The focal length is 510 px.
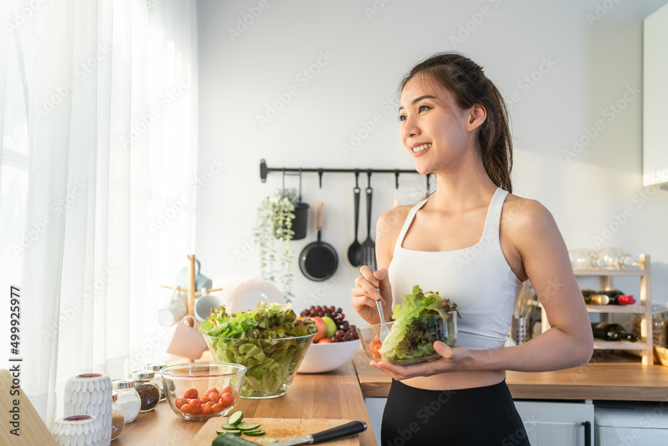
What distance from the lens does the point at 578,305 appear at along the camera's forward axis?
0.91 meters

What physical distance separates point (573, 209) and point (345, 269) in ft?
3.52

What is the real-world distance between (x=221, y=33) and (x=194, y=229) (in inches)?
36.1

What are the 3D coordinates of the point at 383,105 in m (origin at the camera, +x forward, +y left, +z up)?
(2.39, -0.23, 0.55)

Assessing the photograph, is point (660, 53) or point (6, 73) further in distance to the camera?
point (660, 53)

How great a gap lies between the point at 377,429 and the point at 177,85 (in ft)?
4.87

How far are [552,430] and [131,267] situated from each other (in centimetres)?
137

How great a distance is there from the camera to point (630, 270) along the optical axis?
2.05m

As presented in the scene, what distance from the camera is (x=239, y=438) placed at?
81 cm

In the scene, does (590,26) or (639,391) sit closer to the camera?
(639,391)

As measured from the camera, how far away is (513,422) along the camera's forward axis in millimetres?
955

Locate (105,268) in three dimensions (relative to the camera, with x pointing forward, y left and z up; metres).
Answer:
(1.23, 0.55, -0.11)

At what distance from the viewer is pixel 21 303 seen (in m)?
0.93

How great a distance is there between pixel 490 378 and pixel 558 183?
1.63m

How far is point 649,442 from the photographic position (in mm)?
1587

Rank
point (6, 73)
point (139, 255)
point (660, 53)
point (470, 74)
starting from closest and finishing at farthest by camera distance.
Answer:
point (6, 73) < point (470, 74) < point (139, 255) < point (660, 53)

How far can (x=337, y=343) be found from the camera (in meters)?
1.58

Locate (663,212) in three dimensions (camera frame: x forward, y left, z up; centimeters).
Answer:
(229, -147, 5)

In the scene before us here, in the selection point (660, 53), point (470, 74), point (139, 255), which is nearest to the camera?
point (470, 74)

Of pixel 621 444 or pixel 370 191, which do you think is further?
pixel 370 191

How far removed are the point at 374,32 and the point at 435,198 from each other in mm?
1496

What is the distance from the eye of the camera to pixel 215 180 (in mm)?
2359

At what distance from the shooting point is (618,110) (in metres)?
2.32
